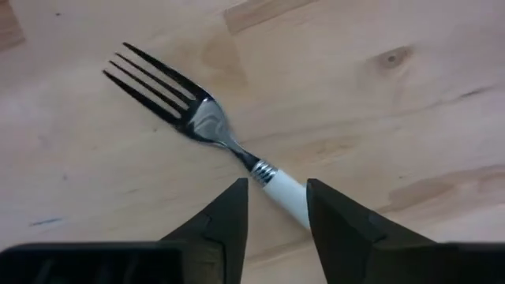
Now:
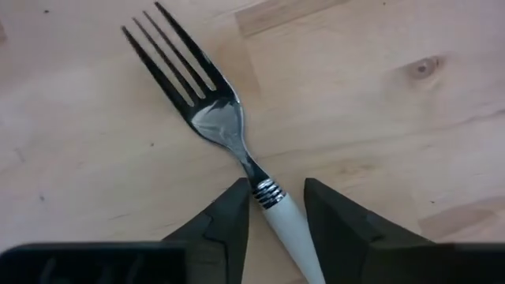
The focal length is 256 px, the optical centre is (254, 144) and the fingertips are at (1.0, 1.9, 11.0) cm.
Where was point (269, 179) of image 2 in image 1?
[261, 160]
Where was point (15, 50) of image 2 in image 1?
[33, 49]
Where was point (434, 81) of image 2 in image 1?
[403, 70]
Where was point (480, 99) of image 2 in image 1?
[444, 85]
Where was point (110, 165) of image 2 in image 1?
[118, 150]
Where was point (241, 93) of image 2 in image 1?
[230, 84]
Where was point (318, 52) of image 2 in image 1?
[299, 45]
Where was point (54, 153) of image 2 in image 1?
[70, 139]
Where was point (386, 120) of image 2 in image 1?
[360, 105]
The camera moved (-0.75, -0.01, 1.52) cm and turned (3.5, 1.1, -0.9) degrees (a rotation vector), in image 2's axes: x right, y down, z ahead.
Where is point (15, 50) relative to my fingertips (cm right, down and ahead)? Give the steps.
In image 1: (33, 49)
Lens distortion: small
Corrected for the turn = (33, 49) rotated by (-3.5, -1.1, 0.9) degrees = (30, 62)
Shift in x = 30 − 15 = 15 px
Pixels from centre = 30 − 254 = -224 px
Depth = (focal length × move right − pixels from centre × move ahead) / shift = (256 × (-0.75) − (-224) × 1.52) / 15 = (-192 − (-340.48)) / 15 = 148.48 / 15 = 9.9 cm
Right of the camera = (x − centre x) × depth / focal length = (15 − 254) × 9.9 / 256 = -9.2 cm
Down from the camera = (y − centre y) × depth / focal length = (50 − 144) × 9.9 / 256 = -3.6 cm
From the fingertips = (right, down, depth) − fingertips = (-9.2, -3.6, 9.9) − (1.0, 1.9, 11.0) = (-10.2, -5.5, -1.1) cm
Would the fingertips close on that exact spot? no
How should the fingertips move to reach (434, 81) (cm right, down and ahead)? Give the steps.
In image 1: (403, 70)
Lens distortion: small
Corrected for the turn = (403, 70) rotated by (-3.5, -1.1, 0.9) degrees = (395, 90)
Shift in x = 395 − 434 = -39 px
Pixels from centre = 395 − 254 = 141 px
Depth = (focal length × move right − pixels from centre × move ahead) / shift = (256 × (-0.75) − 141 × 1.52) / (-39) = (-192 − 214.32) / (-39) = -406.32 / (-39) = 10.4 cm
Right of the camera = (x − centre x) × depth / focal length = (434 − 254) × 10.4 / 256 = 7.3 cm
Down from the camera = (y − centre y) × depth / focal length = (81 − 144) × 10.4 / 256 = -2.6 cm
From the fingertips = (right, down, depth) − fingertips = (7.3, -2.6, 10.4) − (1.0, 1.9, 11.0) = (6.3, -4.5, -0.6) cm
Would the fingertips close on that exact spot? no
